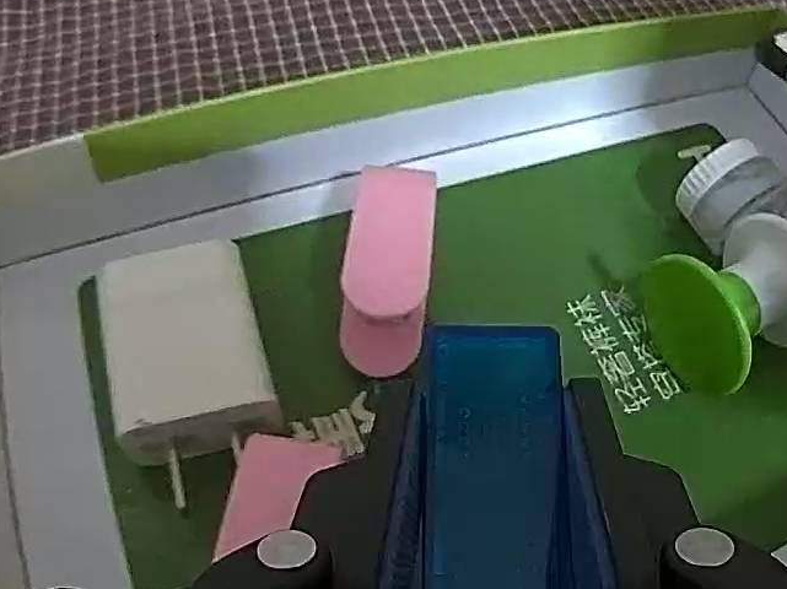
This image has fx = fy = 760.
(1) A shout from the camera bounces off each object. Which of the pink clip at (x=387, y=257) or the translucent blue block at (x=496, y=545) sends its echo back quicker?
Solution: the translucent blue block
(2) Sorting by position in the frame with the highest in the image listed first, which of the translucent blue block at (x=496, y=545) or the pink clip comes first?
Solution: the pink clip
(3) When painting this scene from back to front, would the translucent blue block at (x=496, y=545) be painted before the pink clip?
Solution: no
